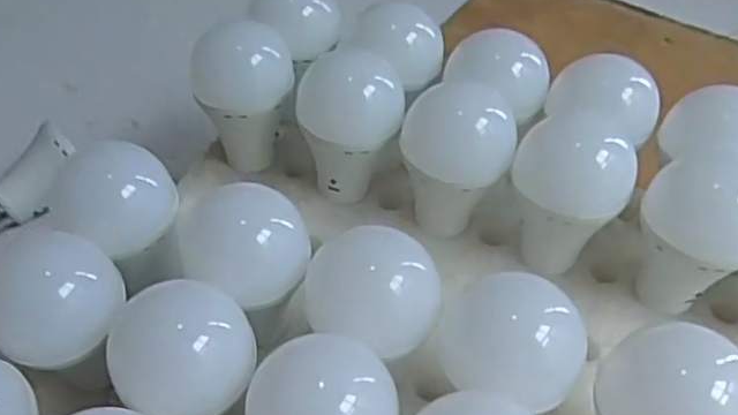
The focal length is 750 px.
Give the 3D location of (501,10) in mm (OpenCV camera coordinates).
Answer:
(136, -204, 803)

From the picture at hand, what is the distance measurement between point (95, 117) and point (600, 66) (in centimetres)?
43.5

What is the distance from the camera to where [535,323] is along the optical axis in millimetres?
337

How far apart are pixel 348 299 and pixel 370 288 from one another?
0.038 feet

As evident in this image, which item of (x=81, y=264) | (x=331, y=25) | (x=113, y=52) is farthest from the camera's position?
(x=113, y=52)

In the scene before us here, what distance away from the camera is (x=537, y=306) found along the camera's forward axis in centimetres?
34.2

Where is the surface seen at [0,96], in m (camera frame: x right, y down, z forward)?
(-0.342, -0.103, 0.680)

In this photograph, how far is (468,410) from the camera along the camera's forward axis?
30.5 cm

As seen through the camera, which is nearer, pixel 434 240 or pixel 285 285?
pixel 285 285

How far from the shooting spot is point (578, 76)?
1.557 ft

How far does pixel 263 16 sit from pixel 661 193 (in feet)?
0.91

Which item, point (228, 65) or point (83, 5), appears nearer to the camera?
point (228, 65)

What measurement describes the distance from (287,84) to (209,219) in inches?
5.58

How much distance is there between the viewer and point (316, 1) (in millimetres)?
526

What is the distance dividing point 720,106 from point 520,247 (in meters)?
0.14

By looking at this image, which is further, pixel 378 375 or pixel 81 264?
pixel 81 264

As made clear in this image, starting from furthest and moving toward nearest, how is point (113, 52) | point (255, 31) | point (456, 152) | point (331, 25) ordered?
point (113, 52) → point (331, 25) → point (255, 31) → point (456, 152)

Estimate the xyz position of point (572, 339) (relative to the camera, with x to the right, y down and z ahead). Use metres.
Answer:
(0.091, 0.060, 0.338)

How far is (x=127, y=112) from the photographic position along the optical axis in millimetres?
680

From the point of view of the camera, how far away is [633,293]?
18.16 inches

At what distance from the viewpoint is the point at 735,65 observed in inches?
30.08

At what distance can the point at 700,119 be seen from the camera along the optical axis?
0.46 m

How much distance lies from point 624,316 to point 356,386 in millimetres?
204
